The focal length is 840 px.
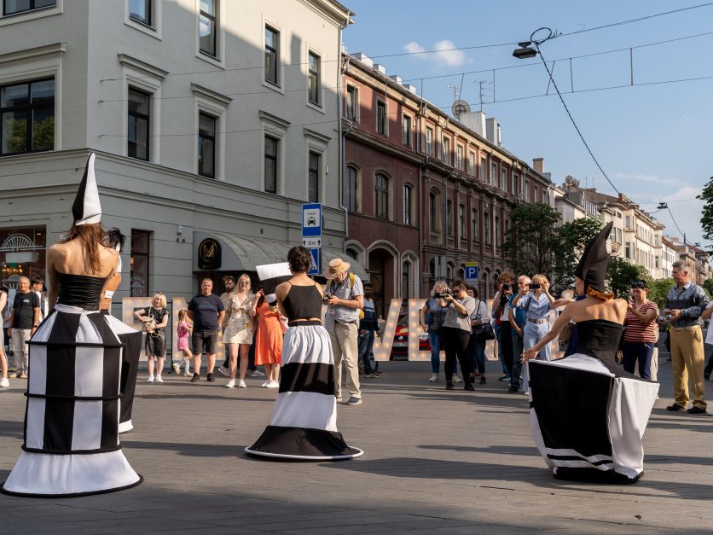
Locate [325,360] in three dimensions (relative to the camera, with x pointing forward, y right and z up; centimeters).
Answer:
(762, -28, -84)

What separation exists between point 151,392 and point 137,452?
6.12 metres

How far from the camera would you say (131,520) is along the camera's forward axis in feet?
16.1

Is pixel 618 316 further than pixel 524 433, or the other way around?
pixel 524 433

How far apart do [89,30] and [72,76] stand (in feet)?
4.09

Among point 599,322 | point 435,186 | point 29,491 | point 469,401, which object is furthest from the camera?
point 435,186

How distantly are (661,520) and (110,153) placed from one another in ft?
63.0

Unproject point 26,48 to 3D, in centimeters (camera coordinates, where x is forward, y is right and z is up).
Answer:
(2232, -874, 581)

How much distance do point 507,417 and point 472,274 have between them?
16.7m

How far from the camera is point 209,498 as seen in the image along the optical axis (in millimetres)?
5553

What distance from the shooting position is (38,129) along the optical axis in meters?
22.4

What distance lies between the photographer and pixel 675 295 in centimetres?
1130

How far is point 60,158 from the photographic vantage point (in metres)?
21.7

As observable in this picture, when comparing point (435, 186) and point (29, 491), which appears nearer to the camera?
point (29, 491)

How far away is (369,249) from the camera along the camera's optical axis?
118 feet

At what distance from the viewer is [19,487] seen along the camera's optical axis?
555 centimetres

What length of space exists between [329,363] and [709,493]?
331 cm

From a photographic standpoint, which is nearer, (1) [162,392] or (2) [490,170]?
(1) [162,392]

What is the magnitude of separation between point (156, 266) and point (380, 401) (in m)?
12.8

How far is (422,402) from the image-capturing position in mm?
12467

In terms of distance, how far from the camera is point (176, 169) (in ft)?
79.8

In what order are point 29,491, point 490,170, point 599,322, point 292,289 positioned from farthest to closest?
point 490,170
point 292,289
point 599,322
point 29,491

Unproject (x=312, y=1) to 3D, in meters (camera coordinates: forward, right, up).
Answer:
(31.65, -1.65, 9.98)
